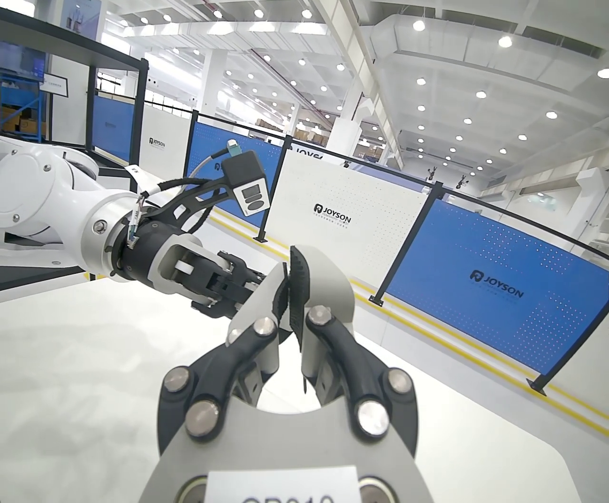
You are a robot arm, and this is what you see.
**What depth does the camera see pixel (407, 268) at? A rough figure will do.**
1.9 m

**I want to know how far pixel (297, 256) is from the camera. A rough figure will do.**
0.1 m

**Please tell me the depth of pixel (378, 181) as seen from the camera. A rough figure will do.**
1.8 m

**Quick one: depth of pixel (442, 299)? A rough figure will do.**
1.8 m

**Pixel (166, 28) is how far from the camera? A rough figure will do.**
4.3 m

**Ranking pixel (90, 311) and pixel (432, 113) by distance from the camera, which comes out farther?**
pixel (432, 113)

